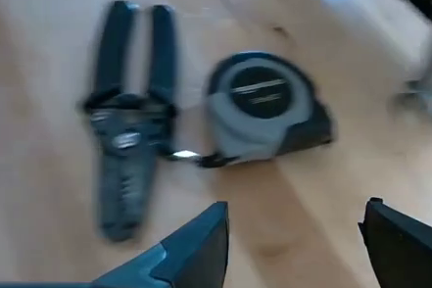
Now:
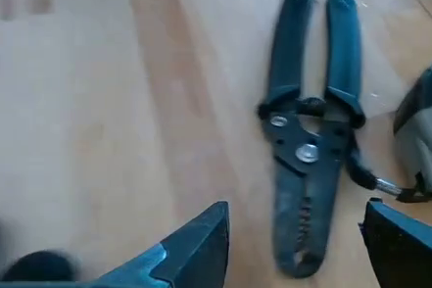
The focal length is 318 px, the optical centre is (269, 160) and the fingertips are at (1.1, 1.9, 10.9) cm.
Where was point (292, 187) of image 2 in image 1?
[114, 168]
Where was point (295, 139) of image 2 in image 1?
[115, 129]
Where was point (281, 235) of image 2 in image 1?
[104, 209]
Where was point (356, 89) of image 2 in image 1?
[169, 85]
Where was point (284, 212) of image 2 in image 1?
[107, 189]
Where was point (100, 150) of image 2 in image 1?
out of view
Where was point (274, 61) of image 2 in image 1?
[99, 63]
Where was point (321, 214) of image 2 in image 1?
[139, 187]
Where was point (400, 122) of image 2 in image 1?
[204, 107]
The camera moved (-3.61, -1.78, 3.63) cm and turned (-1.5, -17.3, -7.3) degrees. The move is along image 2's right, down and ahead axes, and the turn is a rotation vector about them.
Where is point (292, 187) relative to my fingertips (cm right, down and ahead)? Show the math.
In image 1: (114, 168)
Lens distortion: small
Without the rotation = (114, 168) rotated by (1.5, 17.3, 7.3) degrees = (221, 147)
Disparity in x = 221 - 292 = -71 px
Pixels from centre = 221 - 269 = -48 px
Depth = (focal length * move right - pixels from centre * move ahead) / disparity = (318 * (-3.61) - (-48) * 3.63) / (-71) = (-1147.98 - (-174.24)) / (-71) = -973.74 / (-71) = 13.7 cm
Right of the camera = (x - centre x) * depth / focal length = (292 - 269) * 13.7 / 318 = 1.0 cm
Down from the camera = (y - centre y) * depth / focal length = (187 - 160) * 13.7 / 318 = 1.2 cm
From the fingertips = (right, down, depth) - fingertips = (1.0, 1.2, 13.7) - (1.1, 1.9, 10.9) = (-0.1, -0.7, 2.8) cm
Between the fingers? no
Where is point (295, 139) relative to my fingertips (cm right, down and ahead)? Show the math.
In image 1: (115, 129)
Lens distortion: small
Without the rotation = (115, 129) rotated by (1.5, 17.3, 7.3) degrees = (226, 112)
Disparity in x = 226 - 295 = -69 px
Pixels from centre = 226 - 269 = -43 px
Depth = (focal length * move right - pixels from centre * move ahead) / disparity = (318 * (-3.61) - (-43) * 3.63) / (-69) = (-1147.98 - (-156.09)) / (-69) = -991.89 / (-69) = 14.4 cm
Right of the camera = (x - centre x) * depth / focal length = (295 - 269) * 14.4 / 318 = 1.2 cm
Down from the camera = (y - centre y) * depth / focal length = (139 - 160) * 14.4 / 318 = -1.0 cm
From the fingertips = (right, down, depth) - fingertips = (1.2, -1.0, 14.4) - (1.1, 1.9, 10.9) = (0.1, -2.9, 3.5) cm
Between the fingers? no
